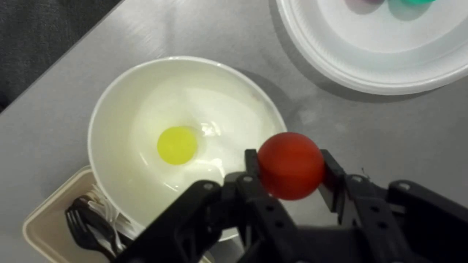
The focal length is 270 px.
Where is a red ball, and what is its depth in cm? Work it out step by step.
Location: (291, 163)
Edges: (287, 132), (295, 199)
Span in the image = sqrt((295 - 287)^2 + (199 - 132)^2) = 67 px
Physical span: about 3.7 cm
Depth = focal length * physical span / span in the image = 270 * 3.7 / 67 = 14.9 cm
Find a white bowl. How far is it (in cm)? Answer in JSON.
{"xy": [177, 90], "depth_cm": 26.7}
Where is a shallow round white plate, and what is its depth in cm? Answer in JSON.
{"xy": [385, 46], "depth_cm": 25.7}
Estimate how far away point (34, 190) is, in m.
0.345
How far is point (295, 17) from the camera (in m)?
0.238
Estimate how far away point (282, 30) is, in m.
0.261
